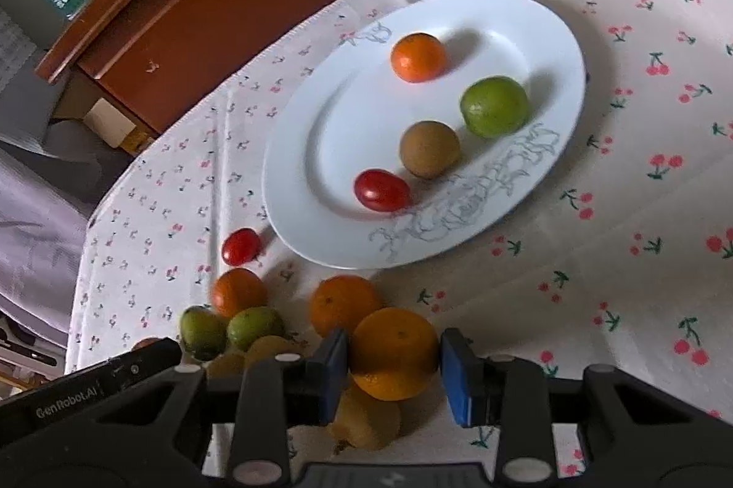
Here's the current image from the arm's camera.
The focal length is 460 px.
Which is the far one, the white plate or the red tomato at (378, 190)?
the white plate
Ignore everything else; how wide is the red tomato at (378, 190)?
roughly 2.8 centimeters
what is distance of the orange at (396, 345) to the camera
roughly 13.3 centimeters
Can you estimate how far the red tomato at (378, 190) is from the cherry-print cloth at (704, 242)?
roughly 14.8 centimeters
